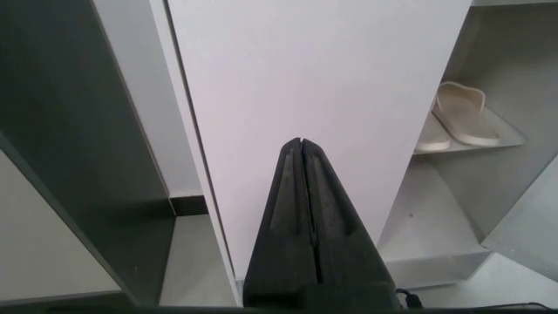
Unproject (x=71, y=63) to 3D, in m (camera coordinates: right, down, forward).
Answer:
(-0.269, -0.129, 0.379)

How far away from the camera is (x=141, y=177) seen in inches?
22.36

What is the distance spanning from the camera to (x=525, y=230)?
0.47 m

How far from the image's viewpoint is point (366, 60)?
9.89 inches

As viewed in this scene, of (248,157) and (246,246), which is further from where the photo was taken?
(246,246)

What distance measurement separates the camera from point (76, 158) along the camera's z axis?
37.5 centimetres

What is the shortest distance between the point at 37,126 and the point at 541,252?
2.389 feet

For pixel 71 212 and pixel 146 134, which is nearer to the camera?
pixel 71 212

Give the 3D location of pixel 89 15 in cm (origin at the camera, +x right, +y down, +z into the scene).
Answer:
(-27.7, -21.6, 42.6)

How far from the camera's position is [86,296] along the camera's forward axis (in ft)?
1.61

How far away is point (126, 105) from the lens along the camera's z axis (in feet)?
1.73

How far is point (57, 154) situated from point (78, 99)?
8.7cm

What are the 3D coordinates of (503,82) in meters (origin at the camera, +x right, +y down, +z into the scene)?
(0.382, -0.133, 0.481)

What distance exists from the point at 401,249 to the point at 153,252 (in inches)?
19.54

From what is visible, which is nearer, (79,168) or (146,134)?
(79,168)

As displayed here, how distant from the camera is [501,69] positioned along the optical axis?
48.2 cm

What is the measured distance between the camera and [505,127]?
1.538 ft

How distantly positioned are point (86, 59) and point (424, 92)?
17.43 inches

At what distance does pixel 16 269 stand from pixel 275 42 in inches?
19.13

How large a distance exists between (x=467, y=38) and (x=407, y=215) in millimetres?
362

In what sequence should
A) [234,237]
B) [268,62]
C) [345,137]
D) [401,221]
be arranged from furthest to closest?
[401,221] > [234,237] > [345,137] > [268,62]

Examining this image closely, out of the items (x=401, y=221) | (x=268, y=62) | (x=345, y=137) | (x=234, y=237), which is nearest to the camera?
(x=268, y=62)

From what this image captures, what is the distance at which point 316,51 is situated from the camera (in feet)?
0.79
